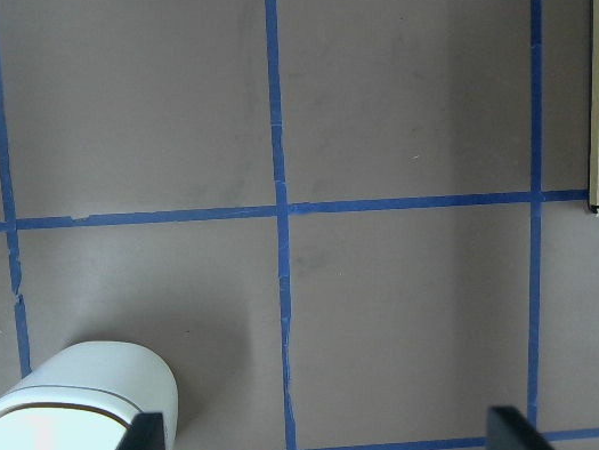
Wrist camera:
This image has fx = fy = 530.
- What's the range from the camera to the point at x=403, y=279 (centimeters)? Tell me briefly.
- Relative to the camera, the point at x=403, y=279 sits at a depth of 49.4 cm.
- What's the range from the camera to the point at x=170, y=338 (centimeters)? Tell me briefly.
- Relative to the camera, the point at x=170, y=338 sits at a depth of 48.8 cm.
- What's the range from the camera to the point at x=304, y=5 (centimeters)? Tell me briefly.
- Relative to the camera, the point at x=304, y=5 sits at a depth of 45.7 cm.
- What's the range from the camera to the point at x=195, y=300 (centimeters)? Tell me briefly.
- Relative to the camera, the point at x=195, y=300 sits at a depth of 48.5 cm.
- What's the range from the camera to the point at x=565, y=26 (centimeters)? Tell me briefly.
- Relative to the camera, the point at x=565, y=26 sits at a depth of 47.4 cm.
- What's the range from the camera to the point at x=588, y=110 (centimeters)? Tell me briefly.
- Relative to the camera, the point at x=588, y=110 sits at a depth of 48.4 cm.
